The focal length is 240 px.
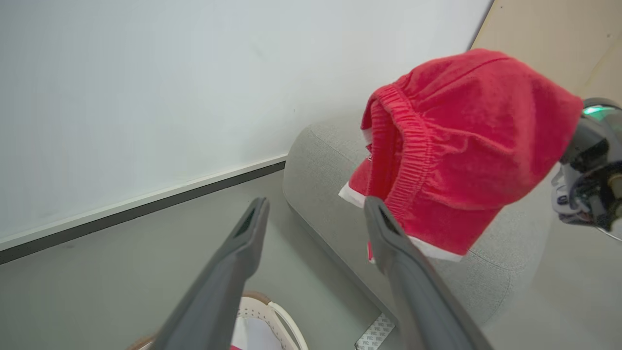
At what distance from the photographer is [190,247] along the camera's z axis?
0.647m

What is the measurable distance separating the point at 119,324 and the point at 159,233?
24.6cm

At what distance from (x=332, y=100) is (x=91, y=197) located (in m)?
0.807

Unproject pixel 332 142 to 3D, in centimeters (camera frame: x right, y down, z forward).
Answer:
(4.7, -10.1, 55.2)

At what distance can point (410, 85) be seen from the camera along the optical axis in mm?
173

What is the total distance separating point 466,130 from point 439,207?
0.057 m

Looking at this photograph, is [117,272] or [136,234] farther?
[136,234]

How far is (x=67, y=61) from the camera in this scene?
1.325 feet

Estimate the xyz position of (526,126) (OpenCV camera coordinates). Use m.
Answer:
(0.136, -0.038, 0.146)

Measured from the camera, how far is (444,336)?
2.10 inches

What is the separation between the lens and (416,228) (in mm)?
183

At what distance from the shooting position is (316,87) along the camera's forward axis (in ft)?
2.741

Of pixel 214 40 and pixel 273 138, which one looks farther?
pixel 273 138

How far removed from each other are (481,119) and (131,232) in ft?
2.641

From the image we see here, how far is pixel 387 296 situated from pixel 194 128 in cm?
62.6

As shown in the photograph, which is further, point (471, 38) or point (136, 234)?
point (471, 38)

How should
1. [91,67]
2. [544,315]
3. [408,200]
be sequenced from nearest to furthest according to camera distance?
[408,200], [91,67], [544,315]

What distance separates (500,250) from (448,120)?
34.4cm

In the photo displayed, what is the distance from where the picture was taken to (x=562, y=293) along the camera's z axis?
2.305 feet

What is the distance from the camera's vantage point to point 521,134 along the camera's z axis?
5.73 inches

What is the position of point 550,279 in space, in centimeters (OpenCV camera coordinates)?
(77.9, 30.5, 74.0)

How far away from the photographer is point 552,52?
95.6 cm

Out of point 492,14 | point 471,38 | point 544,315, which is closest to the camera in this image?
point 544,315
